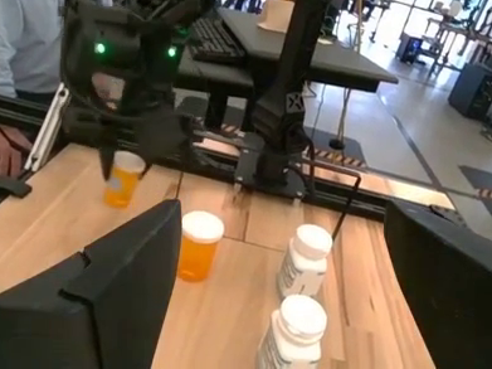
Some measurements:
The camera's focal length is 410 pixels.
To put the whitish medicine bottle near <291, 344> where the white cap near <204, 226> is, should it go right or left in the photo?

left

Avoiding the white cap near <204, 226>: gripper up or down in frame?

up

Picture-wise, does getting the white cap near <204, 226> to the whitish medicine bottle near <291, 344> require moving it down or up?

down

Would a 0.084 m forward shift leave the gripper's fingertips short of the whitish medicine bottle near <291, 344>? Reply YES or NO.

YES

